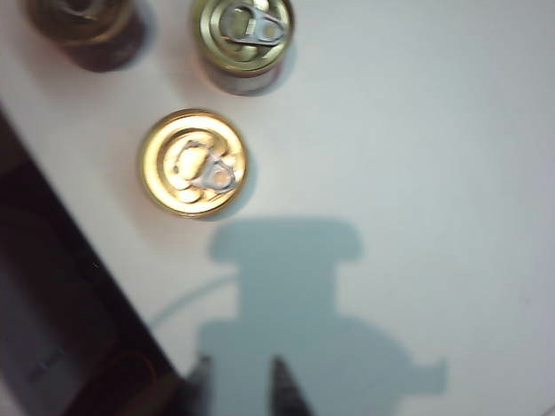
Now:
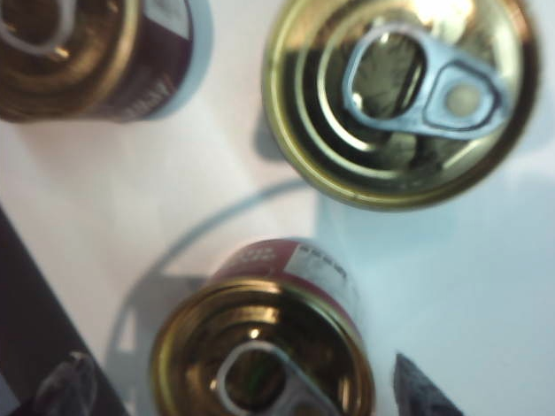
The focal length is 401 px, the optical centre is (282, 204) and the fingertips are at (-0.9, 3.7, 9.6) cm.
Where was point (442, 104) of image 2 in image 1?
[262, 32]
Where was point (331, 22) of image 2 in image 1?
[217, 3]
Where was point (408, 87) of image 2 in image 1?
[248, 27]
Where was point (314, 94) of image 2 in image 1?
[214, 31]
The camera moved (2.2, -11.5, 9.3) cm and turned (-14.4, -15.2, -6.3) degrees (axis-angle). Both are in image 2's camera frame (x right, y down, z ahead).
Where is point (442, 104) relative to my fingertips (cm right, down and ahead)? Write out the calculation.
Match in image 1: (262, 32)
Lens distortion: small
With the camera's turn undone = (262, 32) rotated by (14.4, 15.2, 6.3) degrees = (405, -109)
Shift in y = -109 - 104 = -213 px
Pixels from centre = -109 - 204 = -313 px
Depth = (focal length * move down - pixels from centre * move ahead) / shift = (401 * (-11.5) - (-313) * 9.3) / (-213) = (-4611.5 - (-2910.9)) / (-213) = -1700.6 / (-213) = 8.0 cm
Right of the camera = (x - centre x) * depth / focal length = (442 - 282) * 8.0 / 401 = 3.2 cm
Down from the camera = (y - centre y) * depth / focal length = (104 - 204) * 8.0 / 401 = -2.0 cm
From the fingertips = (right, down, depth) - fingertips = (3.2, -2.0, 8.0) - (-0.9, 3.7, 9.6) = (4.1, -5.7, -1.6) cm
Between the fingers? no
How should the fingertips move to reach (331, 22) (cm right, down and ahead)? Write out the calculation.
Match in image 1: (217, 3)
Lens distortion: small
With the camera's turn undone = (217, 3) rotated by (14.4, 15.2, 6.3) degrees = (355, -146)
Shift in y = -146 - 22 = -168 px
Pixels from centre = -146 - 204 = -350 px
Depth = (focal length * move down - pixels from centre * move ahead) / shift = (401 * (-11.5) - (-350) * 9.3) / (-168) = (-4611.5 - (-3255)) / (-168) = -1356.5 / (-168) = 8.1 cm
Right of the camera = (x - centre x) * depth / focal length = (331 - 282) * 8.1 / 401 = 1.0 cm
Down from the camera = (y - centre y) * depth / focal length = (22 - 204) * 8.1 / 401 = -3.7 cm
From the fingertips = (right, down, depth) - fingertips = (1.0, -3.7, 8.1) - (-0.9, 3.7, 9.6) = (1.9, -7.4, -1.5) cm
Between the fingers? no
